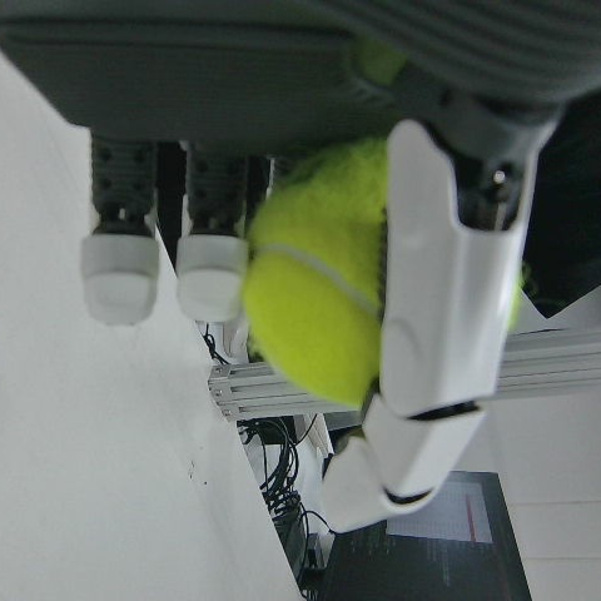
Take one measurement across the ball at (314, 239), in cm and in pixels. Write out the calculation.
True size ≈ 4.7 cm
Edge pixels: (311, 394), (317, 153)
Apparent size = √((317 - 311)² + (394 - 153)²) = 241 px
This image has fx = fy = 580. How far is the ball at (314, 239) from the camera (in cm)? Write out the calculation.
Depth = focal length × true size / apparent size = 580 × 4.7 / 241 = 11.3 cm
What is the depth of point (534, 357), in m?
0.572
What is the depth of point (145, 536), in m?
0.512
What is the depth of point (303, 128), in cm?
9.8
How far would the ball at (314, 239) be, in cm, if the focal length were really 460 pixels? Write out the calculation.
Depth = focal length × true size / apparent size = 460 × 4.7 / 241 = 9.0 cm
